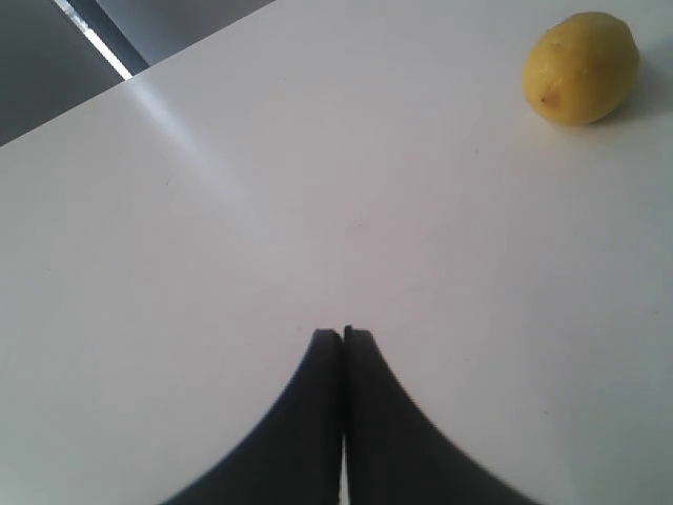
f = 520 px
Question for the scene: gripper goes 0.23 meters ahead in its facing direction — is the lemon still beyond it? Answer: nope
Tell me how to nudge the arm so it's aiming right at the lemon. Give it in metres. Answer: 0.124 meters right, 0.055 meters up
